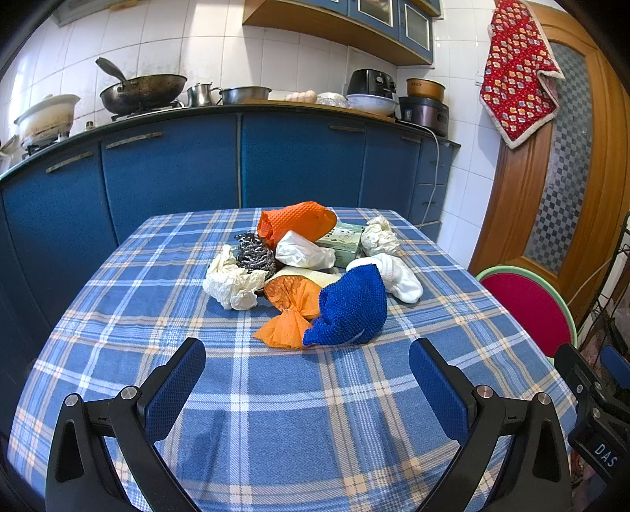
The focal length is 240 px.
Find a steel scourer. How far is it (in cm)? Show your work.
Position in the image: (254, 252)
Endpoints: (235, 256), (274, 255)
Size in the image = √((274 - 235)² + (256 - 255)²) = 39 px
Actual size ≈ 3.9 cm
Distance = focal length × actual size / size in the image = 240 × 3.9 / 39 = 24.0 cm
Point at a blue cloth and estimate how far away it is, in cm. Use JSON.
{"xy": [349, 307], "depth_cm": 17.1}
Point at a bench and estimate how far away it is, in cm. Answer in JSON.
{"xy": [275, 413], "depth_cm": 14.2}
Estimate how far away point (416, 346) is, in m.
0.100
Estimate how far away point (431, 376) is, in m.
0.082
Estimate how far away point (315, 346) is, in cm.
19.4
